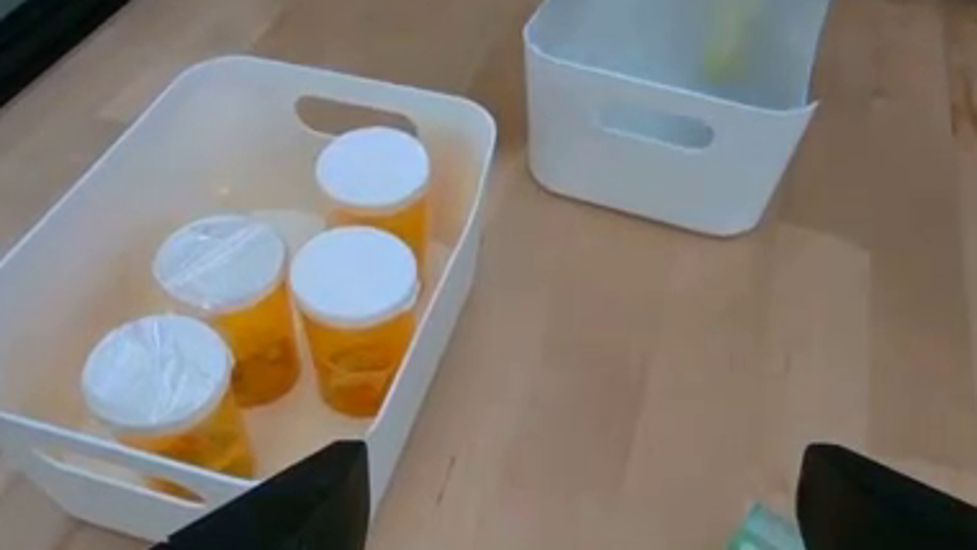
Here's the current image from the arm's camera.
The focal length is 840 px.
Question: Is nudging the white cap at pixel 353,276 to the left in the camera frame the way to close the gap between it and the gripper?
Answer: No

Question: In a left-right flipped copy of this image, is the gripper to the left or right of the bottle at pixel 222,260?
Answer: Left

